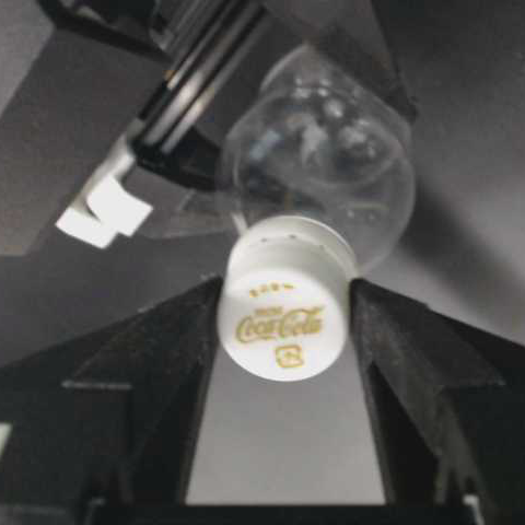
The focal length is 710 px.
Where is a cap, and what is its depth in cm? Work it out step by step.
Position in the image: (282, 319)
Edges: (273, 380), (299, 217)
Span in the image = sqrt((299 - 273)^2 + (380 - 217)^2) = 165 px
True span ≈ 4.2 cm
Distance from the camera = focal length * true span / span in the image = 710 * 4.2 / 165 = 18.1 cm
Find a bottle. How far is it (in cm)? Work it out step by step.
Position in the image: (317, 181)
Edges: (217, 177), (380, 261)
Span in the image = sqrt((380 - 217)^2 + (261 - 177)^2) = 183 px
True span ≈ 6.1 cm
Distance from the camera = focal length * true span / span in the image = 710 * 6.1 / 183 = 23.7 cm
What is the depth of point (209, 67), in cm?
25.2
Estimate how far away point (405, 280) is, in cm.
38.2
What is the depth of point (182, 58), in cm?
25.3
